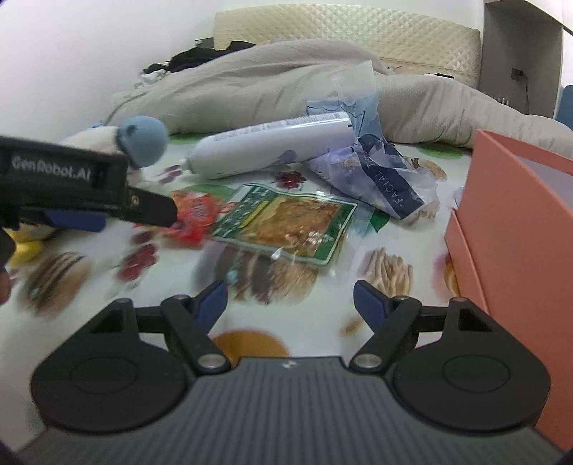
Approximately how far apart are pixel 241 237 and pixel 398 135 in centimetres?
38.7

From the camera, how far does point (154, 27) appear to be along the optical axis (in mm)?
1336

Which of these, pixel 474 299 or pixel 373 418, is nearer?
pixel 373 418

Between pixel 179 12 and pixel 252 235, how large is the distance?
6.963 ft

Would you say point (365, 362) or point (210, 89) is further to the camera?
point (210, 89)

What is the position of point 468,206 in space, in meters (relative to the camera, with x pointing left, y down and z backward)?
(-0.156, -0.013, -0.196)

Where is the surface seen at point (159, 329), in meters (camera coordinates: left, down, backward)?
(0.046, 0.038, -0.079)

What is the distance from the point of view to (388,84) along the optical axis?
43.5 centimetres

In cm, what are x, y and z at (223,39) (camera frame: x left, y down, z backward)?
(45.2, -122.5, -144.7)

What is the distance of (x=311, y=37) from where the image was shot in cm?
135.9

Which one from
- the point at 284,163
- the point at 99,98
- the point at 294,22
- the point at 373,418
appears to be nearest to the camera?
the point at 373,418

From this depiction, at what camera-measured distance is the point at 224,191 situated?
0.319 m

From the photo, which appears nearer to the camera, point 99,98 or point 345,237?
point 345,237

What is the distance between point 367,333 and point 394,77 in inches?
19.65

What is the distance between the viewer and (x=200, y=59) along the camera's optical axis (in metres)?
1.083

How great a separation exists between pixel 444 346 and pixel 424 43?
1.820 m

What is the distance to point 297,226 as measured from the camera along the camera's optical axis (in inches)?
10.06

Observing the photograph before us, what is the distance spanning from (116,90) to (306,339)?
68.86 inches

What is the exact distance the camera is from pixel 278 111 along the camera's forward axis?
459mm

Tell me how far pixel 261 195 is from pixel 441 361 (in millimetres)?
270

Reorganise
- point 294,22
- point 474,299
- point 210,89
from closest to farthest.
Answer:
1. point 474,299
2. point 210,89
3. point 294,22

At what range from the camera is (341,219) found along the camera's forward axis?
25.6 cm

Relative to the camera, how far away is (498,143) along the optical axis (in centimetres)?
14.5
